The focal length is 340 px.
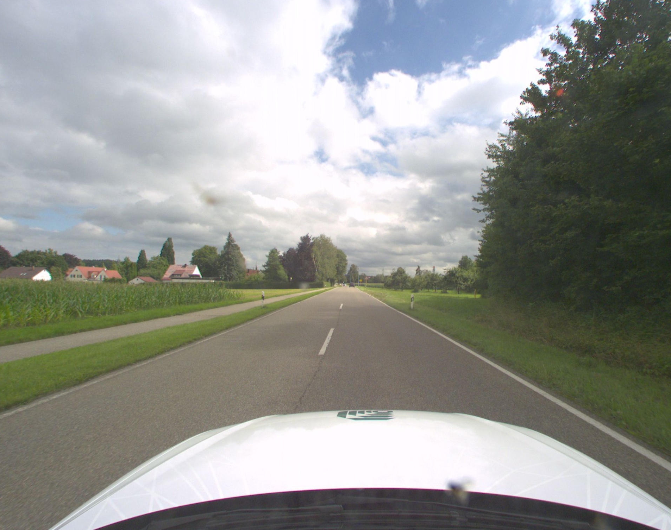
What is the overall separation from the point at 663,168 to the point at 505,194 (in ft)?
18.0

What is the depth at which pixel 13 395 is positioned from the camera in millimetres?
4932

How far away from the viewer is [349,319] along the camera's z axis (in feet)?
45.2

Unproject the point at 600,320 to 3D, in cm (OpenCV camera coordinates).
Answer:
(777, 162, 937)

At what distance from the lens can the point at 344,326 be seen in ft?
37.8

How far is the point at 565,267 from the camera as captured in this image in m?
13.2

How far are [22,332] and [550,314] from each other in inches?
687

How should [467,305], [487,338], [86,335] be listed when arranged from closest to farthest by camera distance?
1. [487,338]
2. [86,335]
3. [467,305]

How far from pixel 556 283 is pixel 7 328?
21412mm

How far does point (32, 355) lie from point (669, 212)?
1550cm

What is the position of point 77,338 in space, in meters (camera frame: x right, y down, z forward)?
(-8.32, 2.37, 11.65)

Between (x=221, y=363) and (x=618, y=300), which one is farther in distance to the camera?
(x=618, y=300)

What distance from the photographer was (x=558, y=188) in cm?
1094

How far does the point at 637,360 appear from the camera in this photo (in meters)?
5.79

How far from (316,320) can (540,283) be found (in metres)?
9.76

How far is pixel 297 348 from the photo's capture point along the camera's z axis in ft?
26.2

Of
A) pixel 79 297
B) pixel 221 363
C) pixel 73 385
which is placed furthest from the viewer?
pixel 79 297

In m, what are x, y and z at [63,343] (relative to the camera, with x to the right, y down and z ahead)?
(-7.90, 2.30, 10.54)

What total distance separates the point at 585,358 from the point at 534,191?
21.7 feet

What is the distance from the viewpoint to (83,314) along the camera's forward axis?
15.5 meters

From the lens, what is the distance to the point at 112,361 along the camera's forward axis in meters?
6.86

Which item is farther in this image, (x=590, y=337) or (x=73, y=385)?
(x=590, y=337)

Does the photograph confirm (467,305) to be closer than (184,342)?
No
